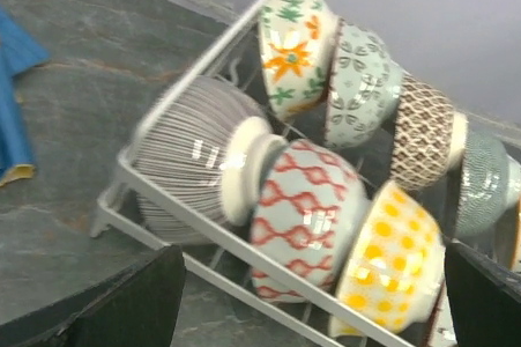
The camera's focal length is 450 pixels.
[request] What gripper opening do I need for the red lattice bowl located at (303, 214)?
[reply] Best guess: 6.5 cm.
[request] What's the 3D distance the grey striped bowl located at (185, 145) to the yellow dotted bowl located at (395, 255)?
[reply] Around 13.9 cm.
